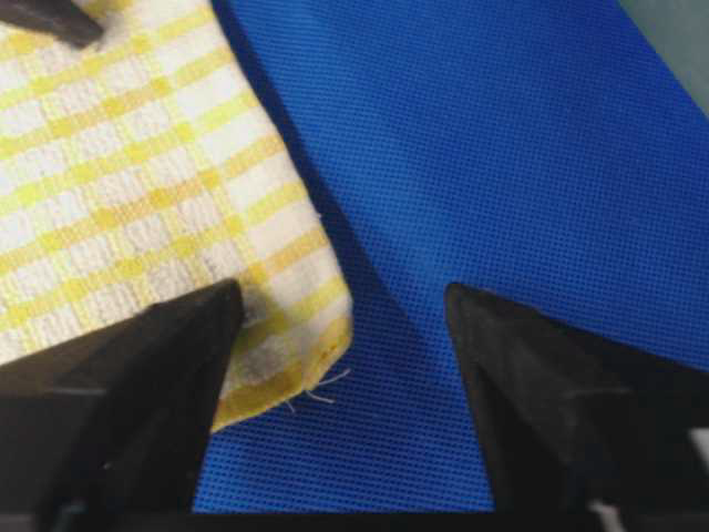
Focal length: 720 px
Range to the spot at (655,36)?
21cm
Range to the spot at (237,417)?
16cm
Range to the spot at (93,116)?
18cm
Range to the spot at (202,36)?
18cm
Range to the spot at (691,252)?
19cm
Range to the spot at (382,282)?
18cm
